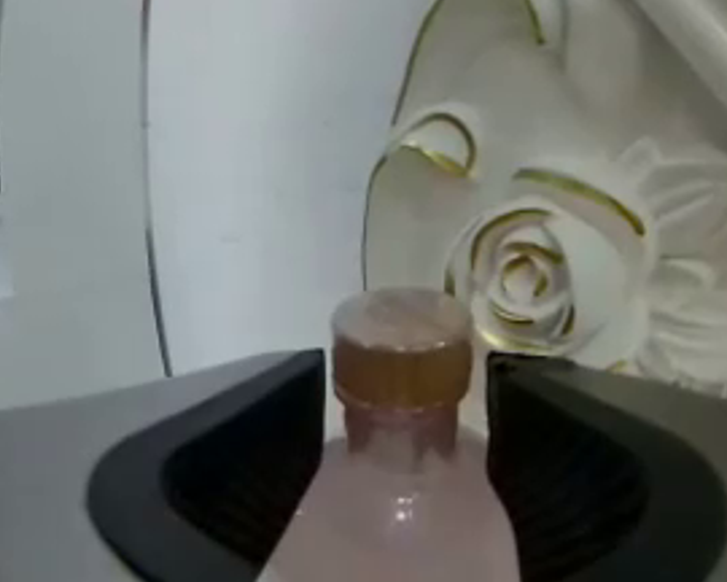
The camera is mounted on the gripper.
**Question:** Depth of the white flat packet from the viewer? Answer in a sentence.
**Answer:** I'd need a view that shows the white flat packet, and this one doesn't.

**Question:** Find the tan cap. Give the pixel, then the depth in cm.
**Answer:** column 402, row 354, 9.0 cm

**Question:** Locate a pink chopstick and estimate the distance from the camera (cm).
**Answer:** I can't see the pink chopstick here.

